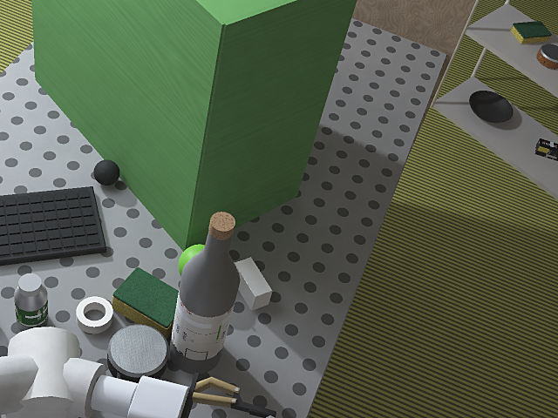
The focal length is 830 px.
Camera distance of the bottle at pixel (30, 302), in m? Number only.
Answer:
1.14
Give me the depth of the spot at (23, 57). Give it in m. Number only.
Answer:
1.55
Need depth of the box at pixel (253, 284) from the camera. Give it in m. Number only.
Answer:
1.27
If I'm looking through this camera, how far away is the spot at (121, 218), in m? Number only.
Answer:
1.35
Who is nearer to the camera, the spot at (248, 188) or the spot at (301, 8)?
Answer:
spot at (301, 8)
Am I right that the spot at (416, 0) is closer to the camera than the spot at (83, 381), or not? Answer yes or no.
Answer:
No
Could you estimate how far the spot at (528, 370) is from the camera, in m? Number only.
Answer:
2.19
